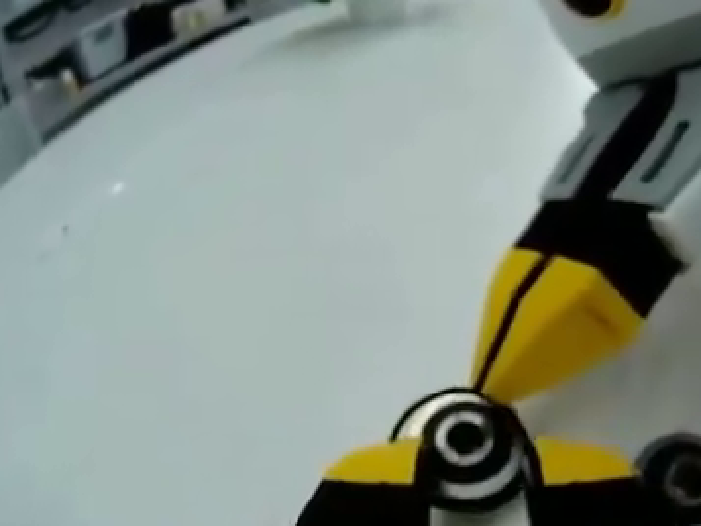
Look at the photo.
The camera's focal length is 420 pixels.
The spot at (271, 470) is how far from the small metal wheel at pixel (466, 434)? 83 millimetres
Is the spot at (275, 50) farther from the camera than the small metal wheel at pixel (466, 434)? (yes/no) yes
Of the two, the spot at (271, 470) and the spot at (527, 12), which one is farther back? the spot at (527, 12)
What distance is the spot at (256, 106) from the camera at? 465 millimetres
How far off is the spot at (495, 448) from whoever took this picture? 115 millimetres
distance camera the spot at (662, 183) 85 millimetres
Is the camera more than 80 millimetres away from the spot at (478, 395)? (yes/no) yes
